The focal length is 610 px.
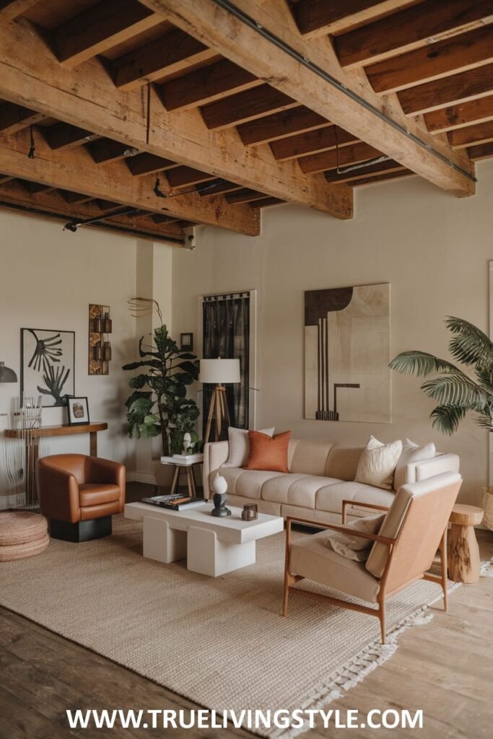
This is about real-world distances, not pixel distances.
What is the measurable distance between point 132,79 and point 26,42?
0.63 metres

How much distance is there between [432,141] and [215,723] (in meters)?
4.19

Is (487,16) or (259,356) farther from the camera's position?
(259,356)

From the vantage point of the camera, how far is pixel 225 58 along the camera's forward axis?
376 cm

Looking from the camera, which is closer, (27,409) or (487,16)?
(487,16)

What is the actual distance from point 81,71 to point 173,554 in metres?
3.32

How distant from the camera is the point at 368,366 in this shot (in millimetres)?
6082

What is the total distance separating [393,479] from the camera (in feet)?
16.7

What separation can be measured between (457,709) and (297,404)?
4253 millimetres

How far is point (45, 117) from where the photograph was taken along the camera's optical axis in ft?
13.5

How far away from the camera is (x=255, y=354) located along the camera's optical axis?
704 centimetres

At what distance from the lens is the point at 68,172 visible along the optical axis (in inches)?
200

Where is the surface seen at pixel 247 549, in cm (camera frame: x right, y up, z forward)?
(1, -131, 441)

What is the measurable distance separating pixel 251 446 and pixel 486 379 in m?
2.33

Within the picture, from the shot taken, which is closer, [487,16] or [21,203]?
[487,16]

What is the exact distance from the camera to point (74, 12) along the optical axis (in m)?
3.26

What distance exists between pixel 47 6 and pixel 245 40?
1.13 m

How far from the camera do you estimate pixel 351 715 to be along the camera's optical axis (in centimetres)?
251

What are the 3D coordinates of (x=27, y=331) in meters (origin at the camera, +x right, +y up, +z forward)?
(-2.41, 0.42, 6.71)

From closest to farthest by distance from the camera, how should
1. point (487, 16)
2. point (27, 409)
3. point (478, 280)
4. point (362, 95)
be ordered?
point (487, 16) < point (362, 95) < point (478, 280) < point (27, 409)

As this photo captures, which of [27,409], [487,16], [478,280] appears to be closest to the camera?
[487,16]

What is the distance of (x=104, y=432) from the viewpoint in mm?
7535

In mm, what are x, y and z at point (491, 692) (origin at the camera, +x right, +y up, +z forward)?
(1088, -1432, 2693)
